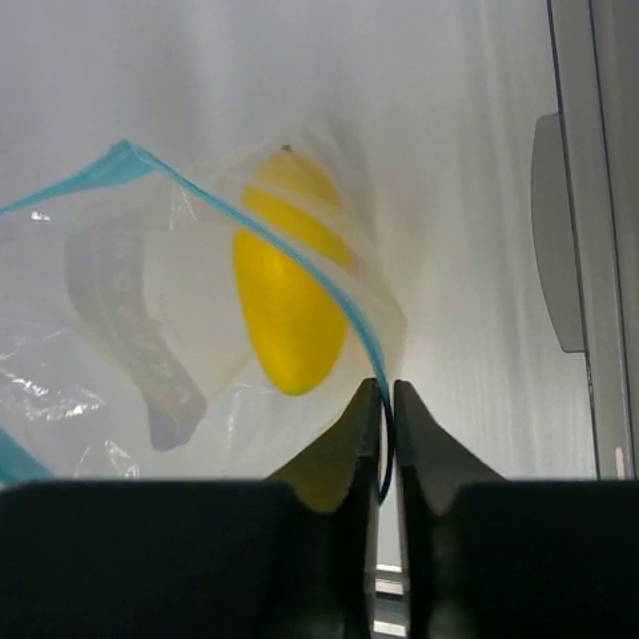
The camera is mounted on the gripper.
Exercise: find the lateral displacement from the fingertips to the yellow fruit. Answer in a sentence.

For the fingers to line up with the yellow fruit, the hand should shift 2.0 inches to the left.

Suppose you drive the end effector forward by 10 inches. Would you still come up short of the bag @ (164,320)?

no

Looking at this frame, should the TCP go left to align with the bag?

yes

How far ahead of the fingertips is the yellow fruit, measured along the gripper's pointing direction? Answer in a sentence.

In the pointing direction, the distance still to close between the jaws and the yellow fruit is 4.2 inches.

